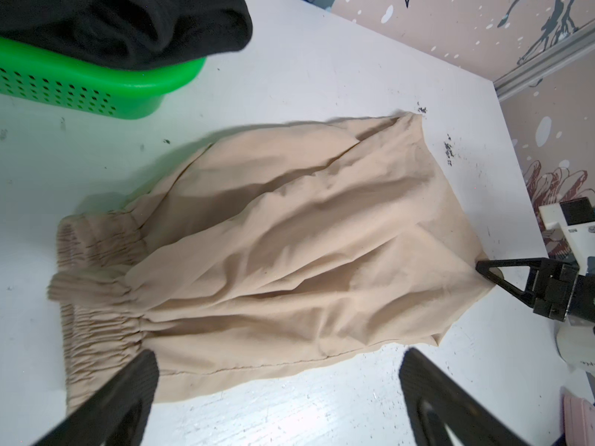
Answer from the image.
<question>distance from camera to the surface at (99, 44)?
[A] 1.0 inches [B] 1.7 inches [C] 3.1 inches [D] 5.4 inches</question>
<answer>[D]</answer>
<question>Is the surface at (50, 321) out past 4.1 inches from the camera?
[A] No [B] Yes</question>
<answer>[B]</answer>
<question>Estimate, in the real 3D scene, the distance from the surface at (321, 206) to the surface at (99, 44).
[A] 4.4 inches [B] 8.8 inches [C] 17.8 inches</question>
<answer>[B]</answer>
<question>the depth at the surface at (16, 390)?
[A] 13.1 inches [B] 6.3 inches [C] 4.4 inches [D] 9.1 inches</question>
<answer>[B]</answer>
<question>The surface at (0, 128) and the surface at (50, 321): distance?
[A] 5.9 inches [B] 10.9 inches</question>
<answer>[A]</answer>
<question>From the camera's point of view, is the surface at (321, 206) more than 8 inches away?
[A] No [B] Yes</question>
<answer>[B]</answer>
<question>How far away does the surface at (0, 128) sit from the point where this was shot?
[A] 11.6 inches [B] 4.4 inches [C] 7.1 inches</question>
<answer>[C]</answer>
